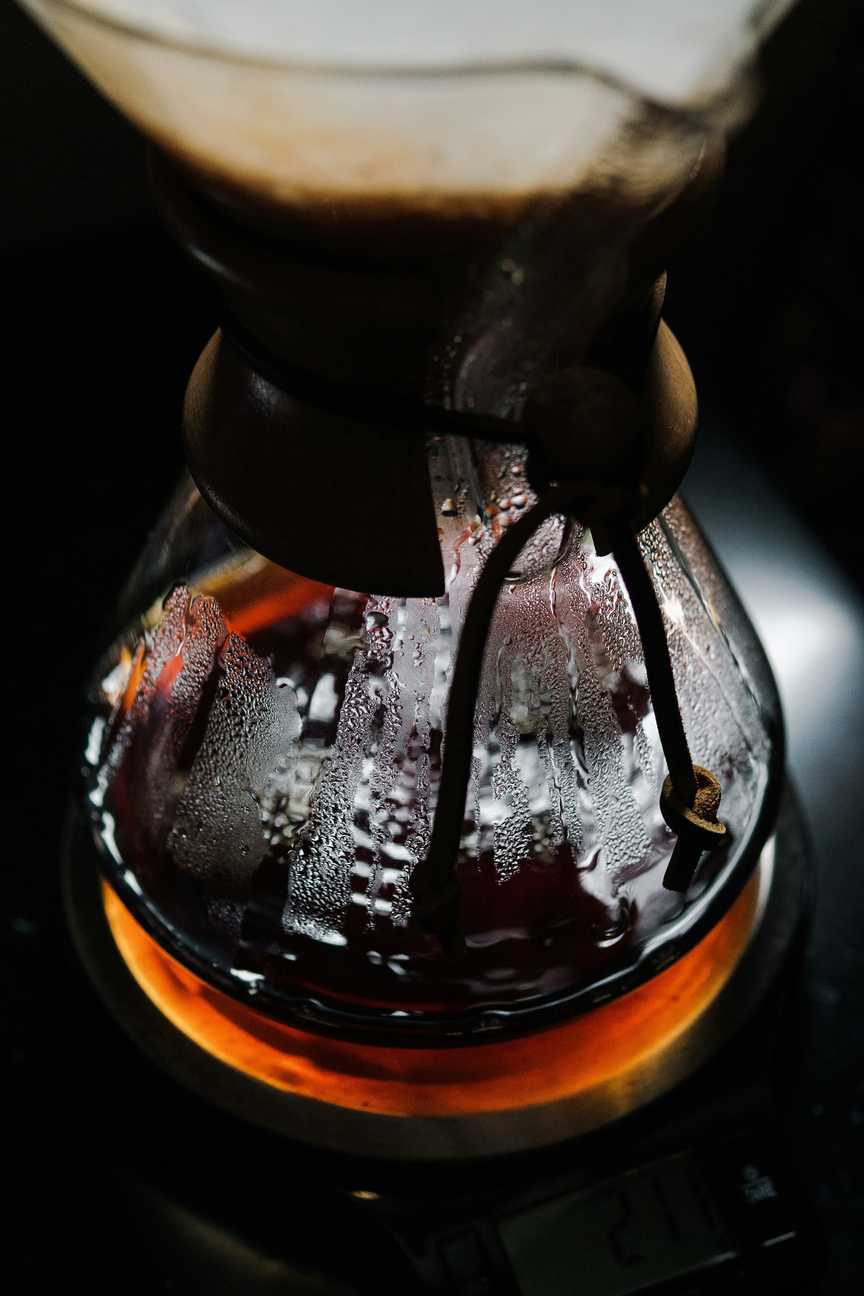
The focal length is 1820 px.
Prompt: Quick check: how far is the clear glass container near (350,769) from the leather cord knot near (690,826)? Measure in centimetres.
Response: 7.0

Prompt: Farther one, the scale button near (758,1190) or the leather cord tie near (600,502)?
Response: scale button

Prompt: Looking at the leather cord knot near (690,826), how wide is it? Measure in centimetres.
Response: 1.0

